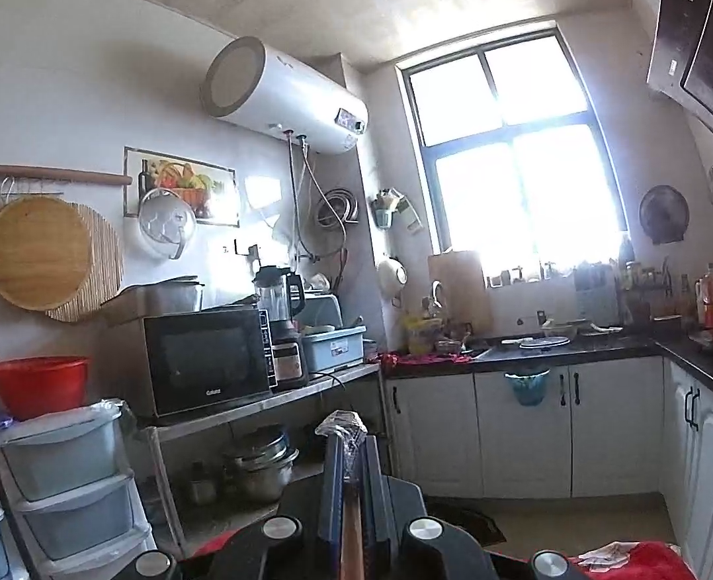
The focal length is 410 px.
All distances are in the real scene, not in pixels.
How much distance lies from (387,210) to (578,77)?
4.904ft

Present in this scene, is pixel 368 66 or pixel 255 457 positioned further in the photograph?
pixel 368 66

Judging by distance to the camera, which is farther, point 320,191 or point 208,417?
point 320,191

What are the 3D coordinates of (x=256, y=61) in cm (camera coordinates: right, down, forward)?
(-41.3, -99.1, 150.1)

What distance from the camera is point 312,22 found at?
200.5 cm

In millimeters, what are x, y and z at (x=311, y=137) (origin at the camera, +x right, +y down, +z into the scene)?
(-229, -798, 2001)

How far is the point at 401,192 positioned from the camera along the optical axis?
2464mm

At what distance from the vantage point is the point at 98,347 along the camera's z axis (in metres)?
1.110

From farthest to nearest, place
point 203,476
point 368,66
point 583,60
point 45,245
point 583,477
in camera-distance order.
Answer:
point 368,66 > point 583,60 > point 583,477 > point 203,476 > point 45,245

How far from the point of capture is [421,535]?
71 millimetres

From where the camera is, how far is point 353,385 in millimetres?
1939

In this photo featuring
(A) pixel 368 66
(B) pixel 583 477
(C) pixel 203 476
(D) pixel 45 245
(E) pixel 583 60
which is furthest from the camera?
(A) pixel 368 66

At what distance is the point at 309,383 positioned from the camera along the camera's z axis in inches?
57.11

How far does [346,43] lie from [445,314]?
180.3 cm

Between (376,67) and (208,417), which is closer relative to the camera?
(208,417)

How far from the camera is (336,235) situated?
2.210 metres

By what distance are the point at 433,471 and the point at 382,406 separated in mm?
398

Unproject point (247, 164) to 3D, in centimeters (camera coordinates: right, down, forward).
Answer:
(-52.9, -63.1, 189.7)

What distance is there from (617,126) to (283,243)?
1.960 m

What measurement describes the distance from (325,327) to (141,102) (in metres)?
1.284

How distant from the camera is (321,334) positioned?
5.303ft

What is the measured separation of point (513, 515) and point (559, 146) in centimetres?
199.0

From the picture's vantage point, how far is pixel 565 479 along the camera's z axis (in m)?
1.431
